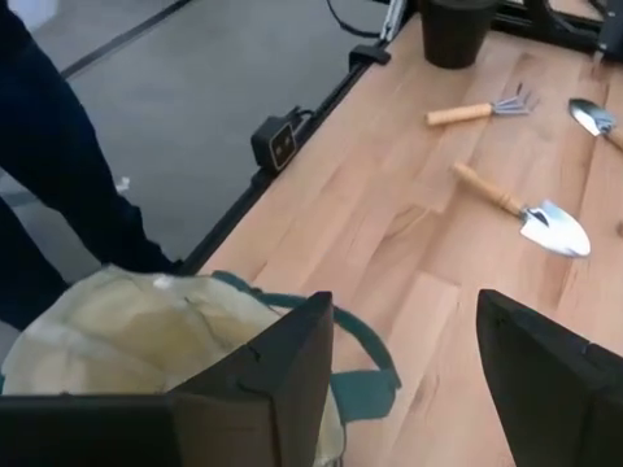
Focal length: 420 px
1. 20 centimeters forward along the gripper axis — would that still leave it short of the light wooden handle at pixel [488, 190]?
yes
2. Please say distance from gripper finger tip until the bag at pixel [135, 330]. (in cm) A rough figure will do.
26
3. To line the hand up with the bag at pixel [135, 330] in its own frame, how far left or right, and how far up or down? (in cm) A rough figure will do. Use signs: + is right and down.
(-17, 11)
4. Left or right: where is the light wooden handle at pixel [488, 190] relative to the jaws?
right
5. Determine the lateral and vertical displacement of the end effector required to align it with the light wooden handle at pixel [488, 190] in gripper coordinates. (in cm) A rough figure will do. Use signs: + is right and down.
(12, 6)
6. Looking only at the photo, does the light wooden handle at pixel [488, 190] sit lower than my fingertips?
no
